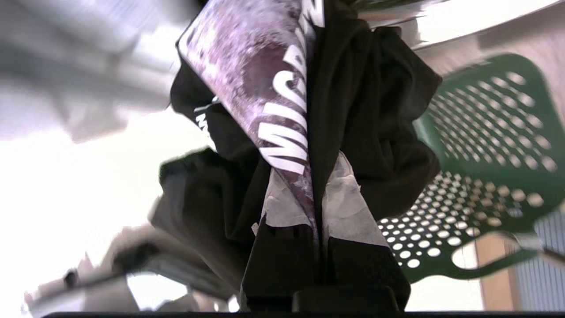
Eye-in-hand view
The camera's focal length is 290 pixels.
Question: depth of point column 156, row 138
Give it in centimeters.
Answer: The camera is 71.5 centimeters from point column 156, row 138.

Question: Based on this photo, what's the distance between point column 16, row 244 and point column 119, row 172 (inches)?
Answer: The distance is about 12.7 inches.

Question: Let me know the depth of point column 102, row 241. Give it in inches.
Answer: Depth: 28.8 inches.

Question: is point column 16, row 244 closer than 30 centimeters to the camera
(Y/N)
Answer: N

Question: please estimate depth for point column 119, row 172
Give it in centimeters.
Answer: About 71.8 centimeters from the camera.

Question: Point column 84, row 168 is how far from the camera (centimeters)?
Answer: It's roughly 71.3 centimeters from the lens.

